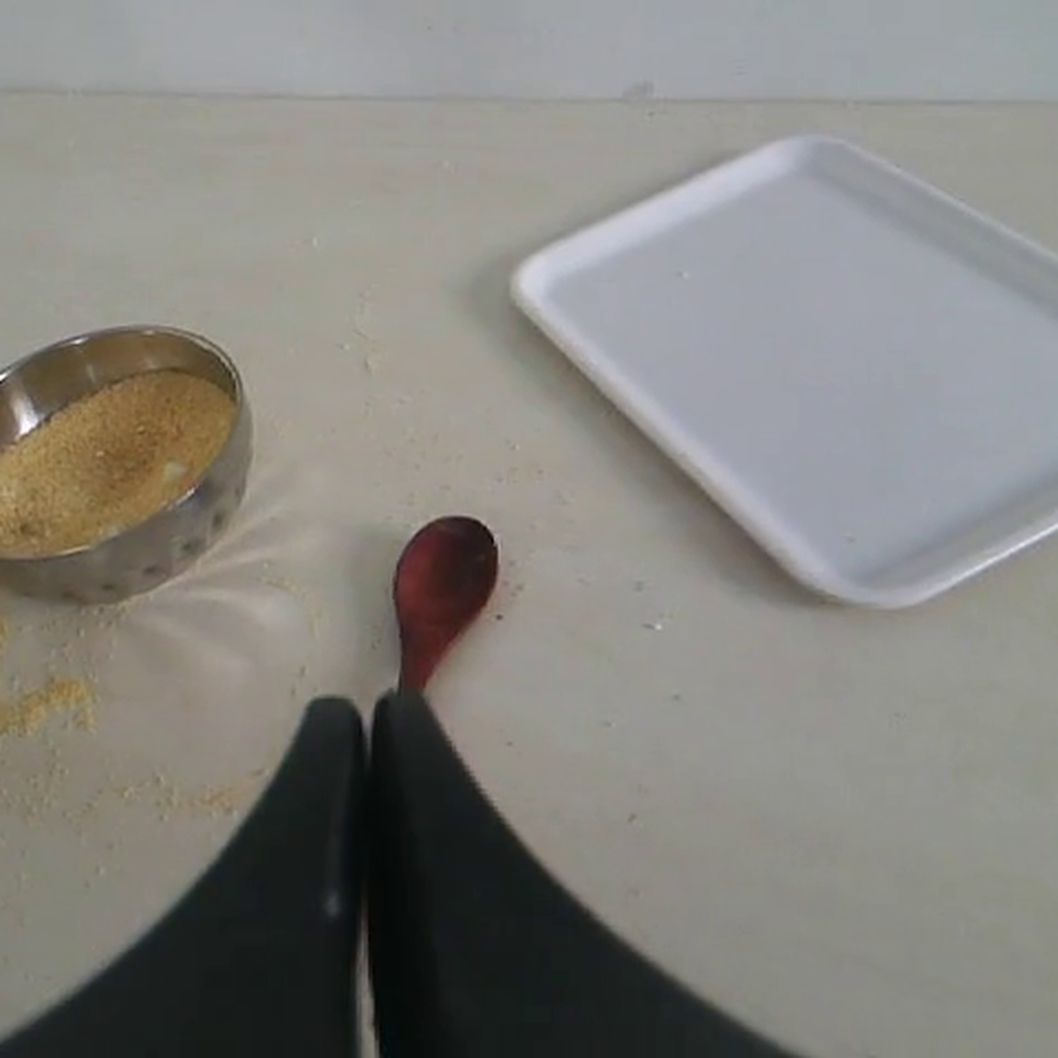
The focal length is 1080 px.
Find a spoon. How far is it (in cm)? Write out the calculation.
Pixel: (446, 574)
Edge pixels: (401, 648), (477, 522)
Apparent span = sqrt((477 - 401)^2 + (648 - 522)^2) = 147 px
Actual span: about 5.9 cm
Depth = focal length * actual span / apparent span = 1080 * 5.9 / 147 = 43.3 cm
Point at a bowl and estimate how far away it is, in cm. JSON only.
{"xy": [126, 563], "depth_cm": 41.0}
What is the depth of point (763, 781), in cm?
35.5
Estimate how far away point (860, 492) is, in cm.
42.3
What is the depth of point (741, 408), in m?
0.465
